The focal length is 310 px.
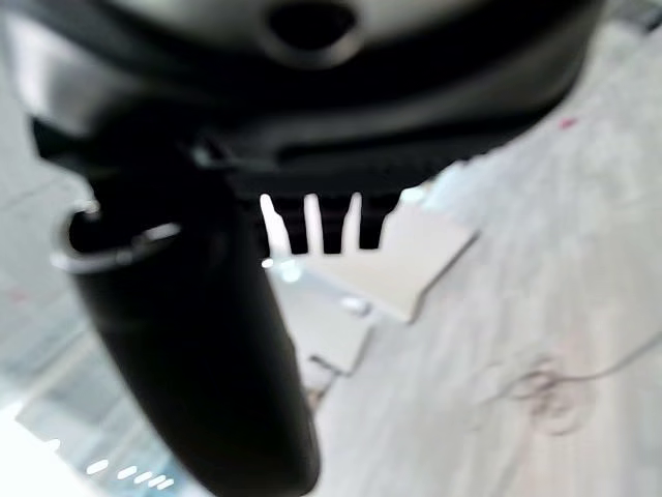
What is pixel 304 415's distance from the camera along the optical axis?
8.3 cm

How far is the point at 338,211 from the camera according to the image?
0.142 metres

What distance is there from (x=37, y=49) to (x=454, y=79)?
63 millimetres

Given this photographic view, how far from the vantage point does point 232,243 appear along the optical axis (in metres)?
0.056

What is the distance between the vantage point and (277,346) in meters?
0.073

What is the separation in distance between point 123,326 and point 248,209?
4.9cm

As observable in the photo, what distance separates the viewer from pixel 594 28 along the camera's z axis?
0.043 m

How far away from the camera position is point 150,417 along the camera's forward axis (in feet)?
0.215

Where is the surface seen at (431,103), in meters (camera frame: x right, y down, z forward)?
(0.017, -0.026, 0.052)

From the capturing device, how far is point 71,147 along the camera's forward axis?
0.051m

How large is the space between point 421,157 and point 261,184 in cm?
3.8

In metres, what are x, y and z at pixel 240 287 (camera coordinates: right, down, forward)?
(-0.017, 0.005, 0.060)

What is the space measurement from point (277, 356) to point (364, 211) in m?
0.082

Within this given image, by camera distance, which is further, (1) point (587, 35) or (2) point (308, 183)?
(2) point (308, 183)

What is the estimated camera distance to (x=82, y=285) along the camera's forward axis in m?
0.051

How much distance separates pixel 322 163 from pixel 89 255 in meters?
0.043

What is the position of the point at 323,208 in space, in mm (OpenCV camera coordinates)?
(-3, -23, 142)

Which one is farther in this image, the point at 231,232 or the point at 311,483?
the point at 311,483

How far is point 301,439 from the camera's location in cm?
7.9

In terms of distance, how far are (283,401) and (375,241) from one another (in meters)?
0.098
